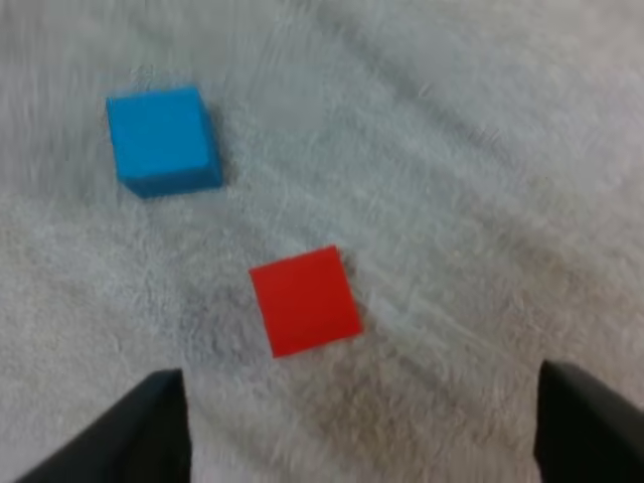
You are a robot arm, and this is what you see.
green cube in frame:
No.
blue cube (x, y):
column 162, row 139
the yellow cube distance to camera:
Can't see any yellow cube.
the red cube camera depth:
11.1 inches.
